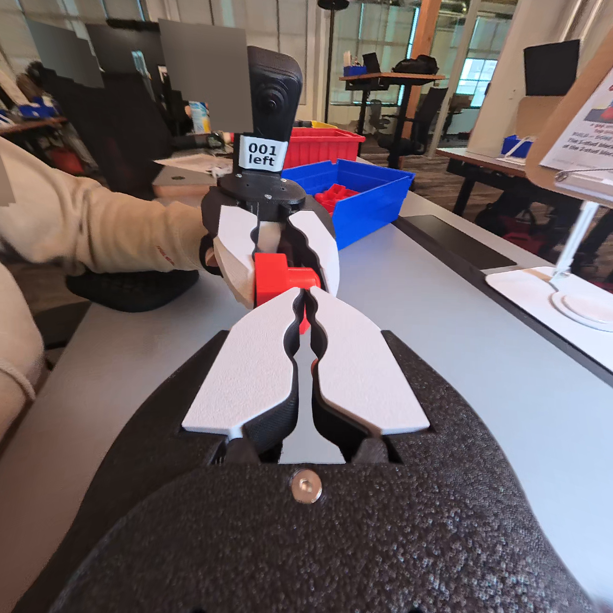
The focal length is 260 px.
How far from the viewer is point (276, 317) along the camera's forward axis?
10.3cm

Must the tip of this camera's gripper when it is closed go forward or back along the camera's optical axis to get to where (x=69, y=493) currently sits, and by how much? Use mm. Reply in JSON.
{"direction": "forward", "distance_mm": 41}

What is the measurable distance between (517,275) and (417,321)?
236 mm

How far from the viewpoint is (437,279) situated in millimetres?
421

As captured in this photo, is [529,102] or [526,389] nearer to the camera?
[526,389]

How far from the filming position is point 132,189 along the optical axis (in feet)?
3.470

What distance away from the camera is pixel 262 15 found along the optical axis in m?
4.995

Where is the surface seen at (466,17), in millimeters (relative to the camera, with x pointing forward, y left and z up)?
(4116, -2563, 4622)

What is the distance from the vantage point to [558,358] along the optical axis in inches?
11.74

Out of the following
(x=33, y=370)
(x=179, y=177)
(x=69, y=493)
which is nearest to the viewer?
(x=69, y=493)

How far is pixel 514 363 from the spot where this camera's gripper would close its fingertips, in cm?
28.6

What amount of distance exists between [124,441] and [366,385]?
62 millimetres

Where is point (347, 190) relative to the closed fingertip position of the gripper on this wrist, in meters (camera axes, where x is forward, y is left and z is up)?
(0.498, -0.104, 0.282)

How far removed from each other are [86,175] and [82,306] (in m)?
4.454

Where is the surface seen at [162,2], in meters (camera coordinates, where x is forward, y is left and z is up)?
(4.498, 2.527, 5.325)

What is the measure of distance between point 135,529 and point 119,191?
4.311 ft

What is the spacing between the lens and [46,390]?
248mm

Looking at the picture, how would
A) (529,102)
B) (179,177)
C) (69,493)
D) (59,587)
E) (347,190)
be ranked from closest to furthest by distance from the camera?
(59,587), (69,493), (347,190), (179,177), (529,102)

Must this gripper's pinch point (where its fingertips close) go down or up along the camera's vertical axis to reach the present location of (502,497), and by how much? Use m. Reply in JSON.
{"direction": "down", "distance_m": 0.047}

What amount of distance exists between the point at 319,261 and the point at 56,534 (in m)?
0.248

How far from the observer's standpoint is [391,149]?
3.150 m

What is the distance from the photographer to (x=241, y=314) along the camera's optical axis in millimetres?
342

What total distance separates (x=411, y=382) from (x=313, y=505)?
0.043m

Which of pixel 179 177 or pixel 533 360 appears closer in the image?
pixel 533 360

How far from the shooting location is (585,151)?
30.6 cm

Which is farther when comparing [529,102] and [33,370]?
[529,102]

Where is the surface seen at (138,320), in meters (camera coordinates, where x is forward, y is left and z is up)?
(0.328, 0.214, -0.017)
